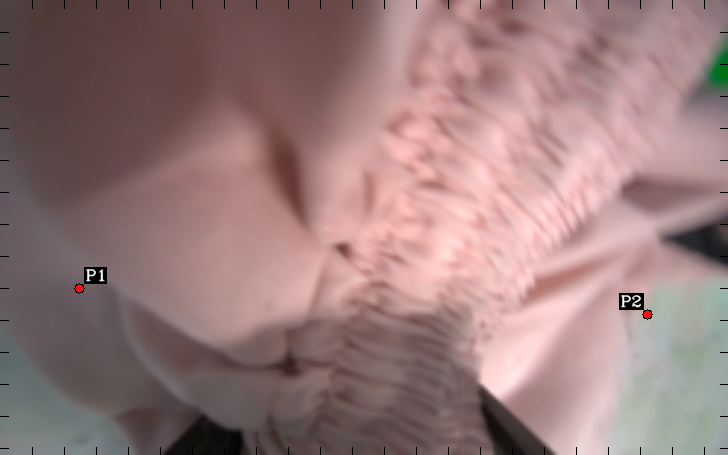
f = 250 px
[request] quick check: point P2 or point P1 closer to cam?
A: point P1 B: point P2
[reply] A
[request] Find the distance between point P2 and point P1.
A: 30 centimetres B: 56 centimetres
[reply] A
